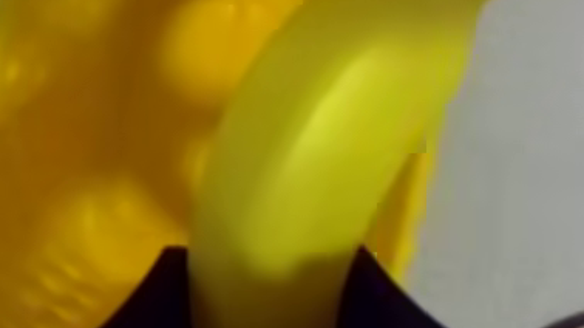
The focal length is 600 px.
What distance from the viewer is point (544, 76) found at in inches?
14.33

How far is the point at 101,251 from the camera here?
0.30m

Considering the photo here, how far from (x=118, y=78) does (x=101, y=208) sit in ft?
0.24

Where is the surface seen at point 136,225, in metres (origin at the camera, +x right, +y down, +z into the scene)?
(-0.086, 0.034, 0.325)

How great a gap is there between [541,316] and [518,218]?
2.72 inches

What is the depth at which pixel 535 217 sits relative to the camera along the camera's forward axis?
364mm

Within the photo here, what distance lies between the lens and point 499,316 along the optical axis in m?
0.36

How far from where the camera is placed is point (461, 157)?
14.16 inches

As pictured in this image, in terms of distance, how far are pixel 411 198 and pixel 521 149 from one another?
6.44 inches

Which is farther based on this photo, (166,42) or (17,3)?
(166,42)

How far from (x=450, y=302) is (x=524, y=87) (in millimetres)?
144

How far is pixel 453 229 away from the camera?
35.9cm

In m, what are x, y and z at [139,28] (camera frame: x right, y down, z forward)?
(-0.085, -0.076, 0.323)

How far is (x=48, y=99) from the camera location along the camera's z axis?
0.28m

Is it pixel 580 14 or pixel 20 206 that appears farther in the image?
pixel 580 14

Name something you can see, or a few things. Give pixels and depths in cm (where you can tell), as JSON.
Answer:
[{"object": "banana", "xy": [353, 119]}, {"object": "basket", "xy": [44, 166], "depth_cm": 27.9}]

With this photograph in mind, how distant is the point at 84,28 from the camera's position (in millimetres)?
293

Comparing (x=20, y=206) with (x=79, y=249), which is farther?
(x=79, y=249)
